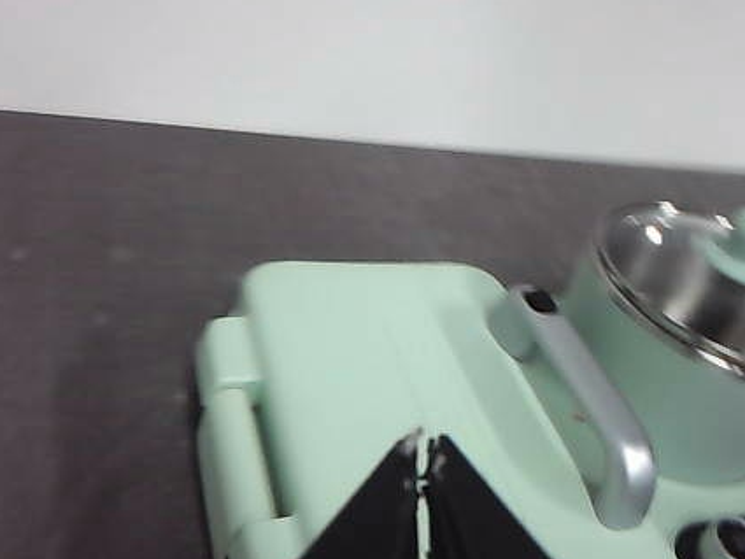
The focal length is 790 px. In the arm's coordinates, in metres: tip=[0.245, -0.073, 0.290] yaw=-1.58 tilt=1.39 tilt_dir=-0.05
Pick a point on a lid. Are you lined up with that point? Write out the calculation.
Lid: at (712, 281)
Going straight down, the gripper lands: below the image
Offset right in the image ≈ 0.198 m
Offset up in the image ≈ 0.309 m
Image right, in the arm's axes = (cos(yaw), sin(yaw)) = (cos(-1.58), sin(-1.58)) = (-0.009, -1.000)
Image up, in the arm's axes = (-sin(yaw), cos(yaw)) = (1.000, -0.009)
Move = offset right × image right + offset up × image up = 0.198 × (-0.009, -1.000) + 0.309 × (1.000, -0.009) = (0.307, -0.201) m
New position = tip + move = (0.245, -0.073) + (0.307, -0.201) = (0.552, -0.274) m
Length of the move = √(0.307² + (-0.201)²) = 0.367 m
Lined up (within 0.02 m)? 0.367 ≥ 0.02, so no
